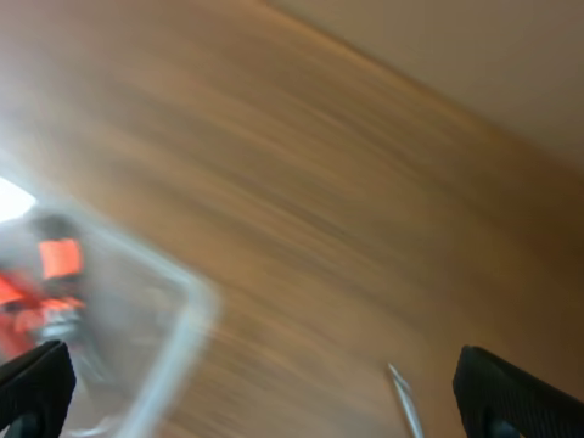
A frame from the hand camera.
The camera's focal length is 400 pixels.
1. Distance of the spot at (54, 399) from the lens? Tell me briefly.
Its depth is about 8.3 centimetres.
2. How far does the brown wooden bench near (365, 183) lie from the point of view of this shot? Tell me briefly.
I'd say 46.5 centimetres.
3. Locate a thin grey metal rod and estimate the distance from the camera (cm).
(402, 396), 41.8 centimetres
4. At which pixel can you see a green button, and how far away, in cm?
I don't see the green button anywhere in the frame.
